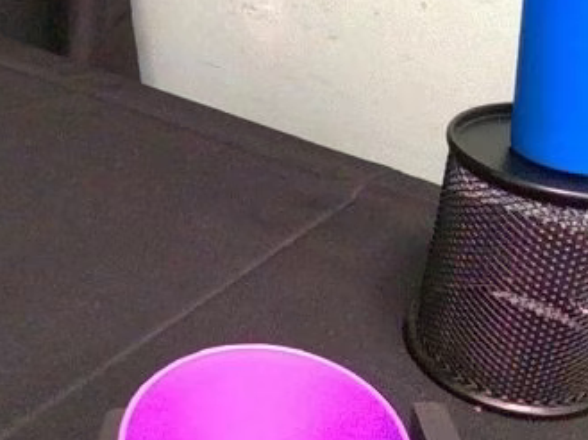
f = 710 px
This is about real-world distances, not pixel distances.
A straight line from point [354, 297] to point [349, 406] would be 18.3 centimeters long.
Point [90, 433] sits 25.3 centimeters from the camera.
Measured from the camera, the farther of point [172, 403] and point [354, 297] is point [354, 297].
